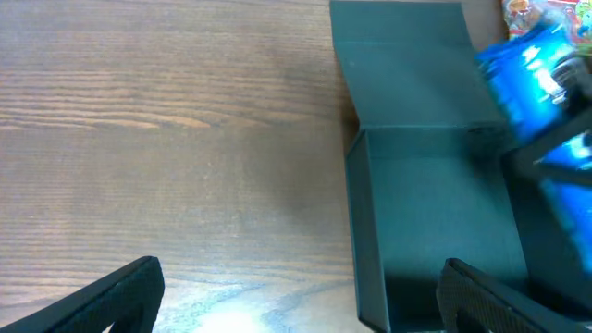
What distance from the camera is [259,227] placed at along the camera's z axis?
332mm

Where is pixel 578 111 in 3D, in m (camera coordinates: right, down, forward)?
(0.158, -0.031, 0.168)

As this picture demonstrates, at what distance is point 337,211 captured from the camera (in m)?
0.342

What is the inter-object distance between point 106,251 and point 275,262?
178mm

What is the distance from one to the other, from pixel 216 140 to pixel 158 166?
7.2cm

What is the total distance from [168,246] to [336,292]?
0.185m

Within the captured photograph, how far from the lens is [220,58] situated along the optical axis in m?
0.394

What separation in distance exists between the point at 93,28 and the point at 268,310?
42.1cm

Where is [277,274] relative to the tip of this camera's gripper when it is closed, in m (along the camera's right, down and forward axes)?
(-0.021, 0.080, 0.223)

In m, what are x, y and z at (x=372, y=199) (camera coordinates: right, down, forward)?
(0.067, 0.029, 0.271)

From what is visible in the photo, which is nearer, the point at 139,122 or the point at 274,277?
the point at 274,277

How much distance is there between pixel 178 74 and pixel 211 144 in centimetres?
10.8

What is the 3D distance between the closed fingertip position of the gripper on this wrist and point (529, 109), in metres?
0.178

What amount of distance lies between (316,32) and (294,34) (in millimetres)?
31

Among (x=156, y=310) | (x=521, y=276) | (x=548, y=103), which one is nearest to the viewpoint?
(x=156, y=310)

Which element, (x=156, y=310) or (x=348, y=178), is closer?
(x=156, y=310)

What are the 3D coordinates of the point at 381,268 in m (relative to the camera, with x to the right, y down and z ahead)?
(0.070, 0.085, 0.249)

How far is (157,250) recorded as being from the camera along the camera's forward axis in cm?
31.8

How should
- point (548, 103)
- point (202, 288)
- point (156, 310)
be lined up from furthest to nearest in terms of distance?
point (202, 288) > point (548, 103) > point (156, 310)

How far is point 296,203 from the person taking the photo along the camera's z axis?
34.2 cm

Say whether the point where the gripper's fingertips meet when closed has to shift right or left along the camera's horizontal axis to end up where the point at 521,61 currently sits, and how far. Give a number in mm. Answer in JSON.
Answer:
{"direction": "right", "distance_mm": 134}

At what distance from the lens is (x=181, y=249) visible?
32.0 cm

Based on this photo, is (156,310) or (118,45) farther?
(118,45)

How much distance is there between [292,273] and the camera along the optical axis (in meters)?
0.319

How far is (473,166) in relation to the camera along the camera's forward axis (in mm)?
367

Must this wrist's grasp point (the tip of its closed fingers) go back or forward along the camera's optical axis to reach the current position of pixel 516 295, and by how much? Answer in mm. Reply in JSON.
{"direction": "back", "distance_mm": 27}

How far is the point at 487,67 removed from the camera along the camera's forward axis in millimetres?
190
